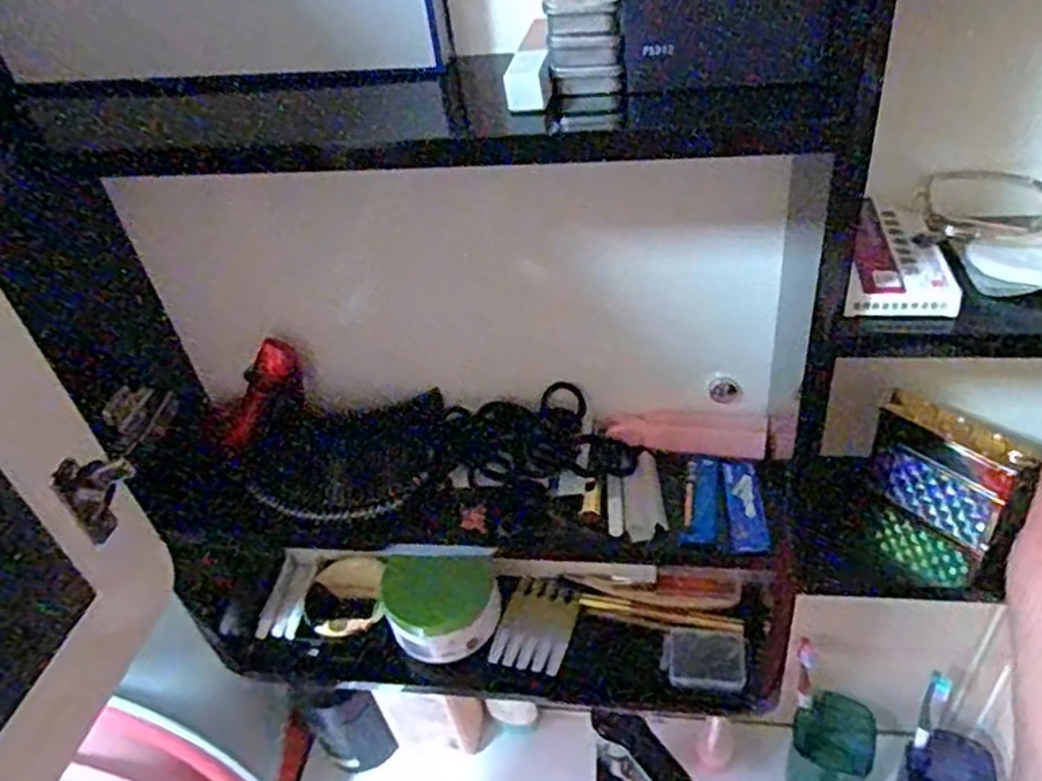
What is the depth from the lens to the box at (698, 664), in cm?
59.5
